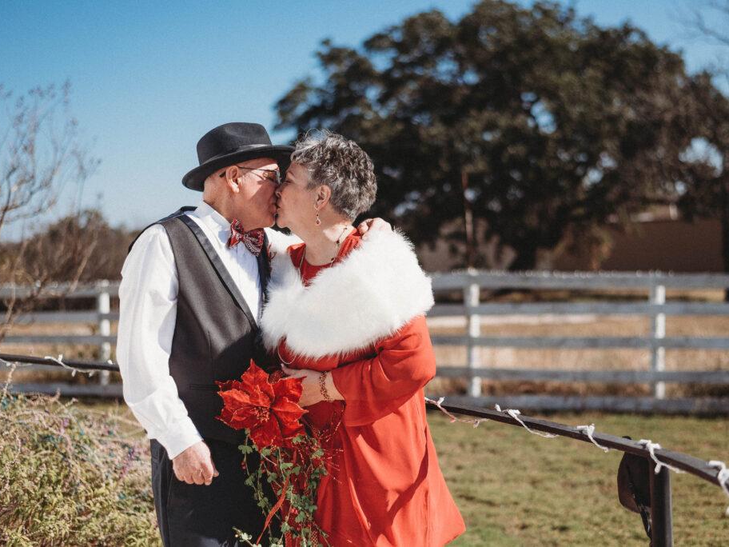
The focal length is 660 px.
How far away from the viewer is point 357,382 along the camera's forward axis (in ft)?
6.41

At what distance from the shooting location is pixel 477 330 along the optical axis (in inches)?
318

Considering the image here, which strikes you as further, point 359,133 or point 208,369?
point 359,133

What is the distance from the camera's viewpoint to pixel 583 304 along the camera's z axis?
7971mm

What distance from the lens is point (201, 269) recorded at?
2137mm

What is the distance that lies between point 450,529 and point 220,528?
0.77 meters

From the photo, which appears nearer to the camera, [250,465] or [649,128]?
[250,465]

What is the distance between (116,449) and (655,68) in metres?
24.2

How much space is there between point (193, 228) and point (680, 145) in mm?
21545

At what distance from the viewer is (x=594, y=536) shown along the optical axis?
161 inches

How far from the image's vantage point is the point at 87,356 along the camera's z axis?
9191 mm

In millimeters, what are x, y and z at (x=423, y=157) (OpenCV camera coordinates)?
(1923, -3779, 21511)

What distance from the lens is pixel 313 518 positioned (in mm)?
2127

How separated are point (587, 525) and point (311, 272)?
3050 mm

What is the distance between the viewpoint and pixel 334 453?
210cm

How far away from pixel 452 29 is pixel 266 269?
871 inches

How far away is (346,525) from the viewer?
206cm

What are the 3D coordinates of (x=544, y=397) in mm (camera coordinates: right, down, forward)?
(2071, 1428, 7540)

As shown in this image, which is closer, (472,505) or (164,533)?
(164,533)

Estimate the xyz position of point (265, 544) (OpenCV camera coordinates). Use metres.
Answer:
(-0.34, 0.94, 2.29)

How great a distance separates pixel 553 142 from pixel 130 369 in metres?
21.3

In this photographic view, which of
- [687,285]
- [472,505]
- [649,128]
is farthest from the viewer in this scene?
[649,128]

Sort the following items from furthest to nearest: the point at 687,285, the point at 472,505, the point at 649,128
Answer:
the point at 649,128, the point at 687,285, the point at 472,505
